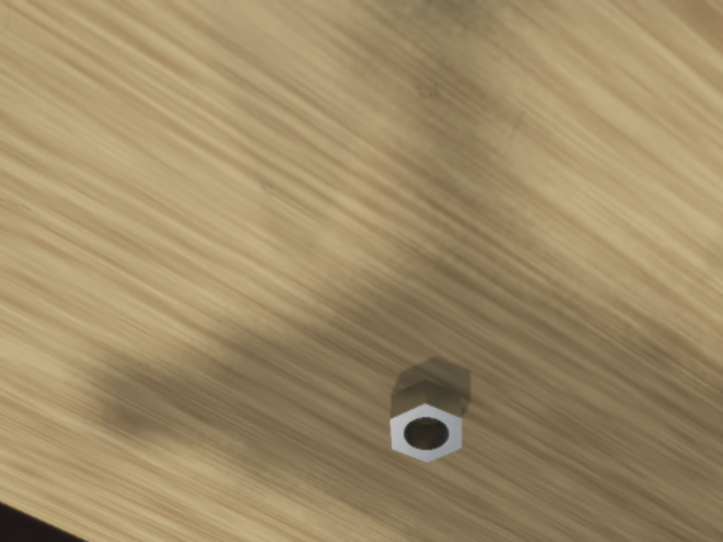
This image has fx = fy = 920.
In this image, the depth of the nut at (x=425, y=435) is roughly 0.172 m.
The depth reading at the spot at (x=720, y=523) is 0.186 m.
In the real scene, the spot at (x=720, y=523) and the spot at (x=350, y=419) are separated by 0.080 m, point to point.
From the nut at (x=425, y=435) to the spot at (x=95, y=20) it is 0.092 m.
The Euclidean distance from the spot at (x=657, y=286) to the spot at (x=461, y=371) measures 0.038 m.
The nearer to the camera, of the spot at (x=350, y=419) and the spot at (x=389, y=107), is the spot at (x=389, y=107).
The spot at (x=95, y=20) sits 0.133 m from the camera.
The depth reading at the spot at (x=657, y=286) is 0.153 m.
